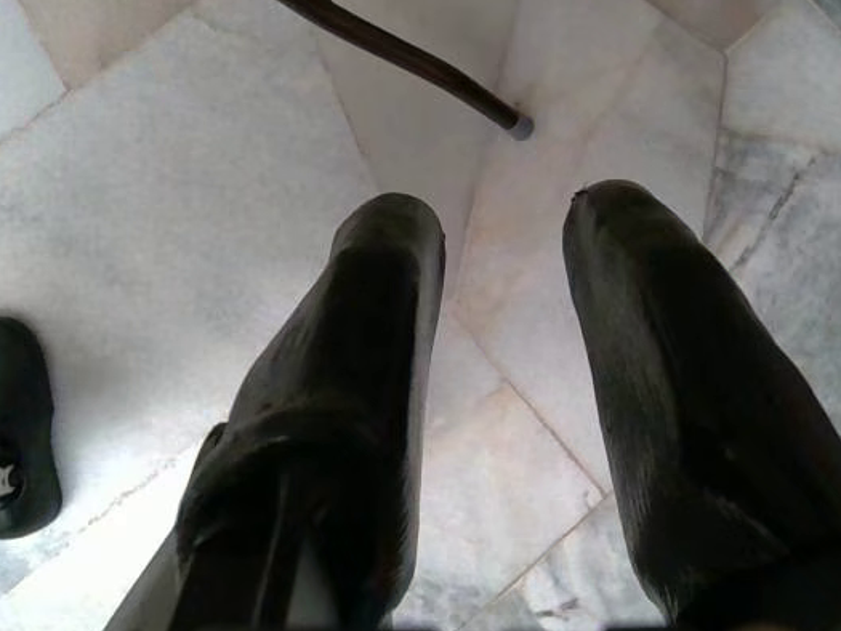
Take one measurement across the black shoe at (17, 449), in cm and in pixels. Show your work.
Real size ≈ 19.2 cm
Opposite edges: (17, 321), (17, 537)
Size in the image = 537 − 321 = 216 px
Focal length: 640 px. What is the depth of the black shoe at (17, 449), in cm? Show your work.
Depth = focal length × real size / size in the image = 640 × 19.2 / 216 = 56.9 cm
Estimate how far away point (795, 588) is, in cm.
7.5
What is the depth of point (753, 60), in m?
0.683
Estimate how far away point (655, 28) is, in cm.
67.0
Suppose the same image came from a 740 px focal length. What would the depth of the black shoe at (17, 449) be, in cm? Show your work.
Depth = focal length × real size / size in the image = 740 × 19.2 / 216 = 65.8 cm
